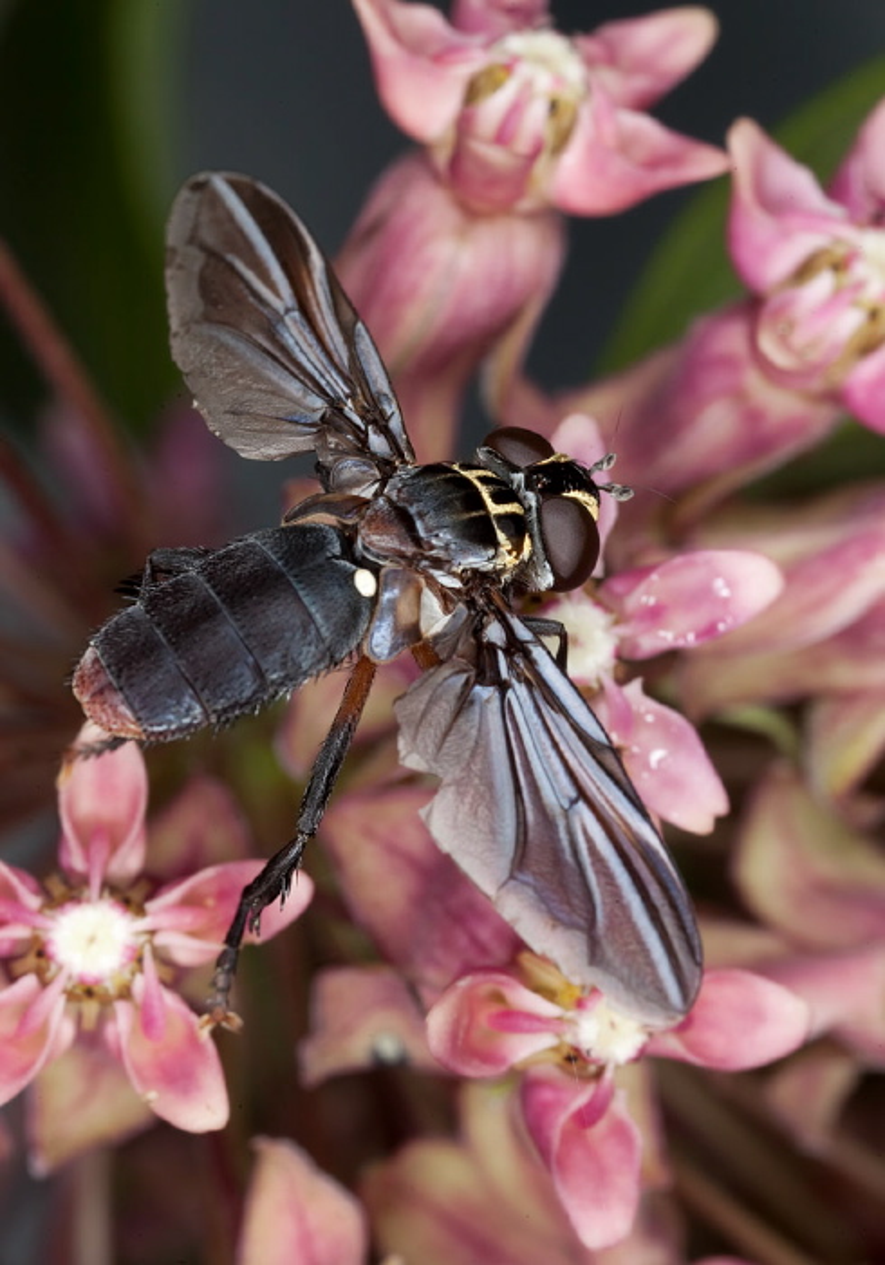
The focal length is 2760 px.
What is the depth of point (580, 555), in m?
0.048
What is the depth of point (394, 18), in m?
0.055
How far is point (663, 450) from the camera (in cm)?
5.7
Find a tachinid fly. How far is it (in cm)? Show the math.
Position in the image: (385, 608)
Endpoints: (168, 232), (645, 1020)
Span in pixels = sqrt((645 - 168)**2 + (1020 - 232)**2) = 921 px
Real span ~ 1.6 cm
Distance = focal length * real span / span in pixels = 2760 * 1.6 / 921 = 4.8 cm
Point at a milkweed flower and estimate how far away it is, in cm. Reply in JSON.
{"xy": [591, 1059], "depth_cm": 4.9}
